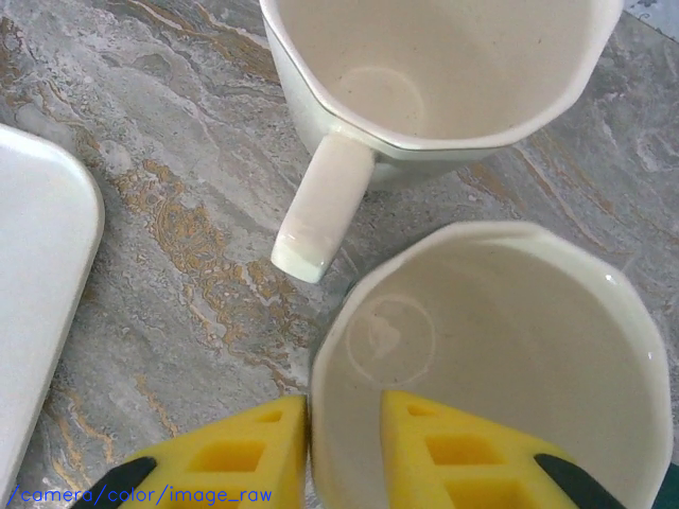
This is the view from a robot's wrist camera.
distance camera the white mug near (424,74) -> ~19.6cm
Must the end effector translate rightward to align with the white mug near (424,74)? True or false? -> true
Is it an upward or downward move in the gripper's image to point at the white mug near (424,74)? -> up
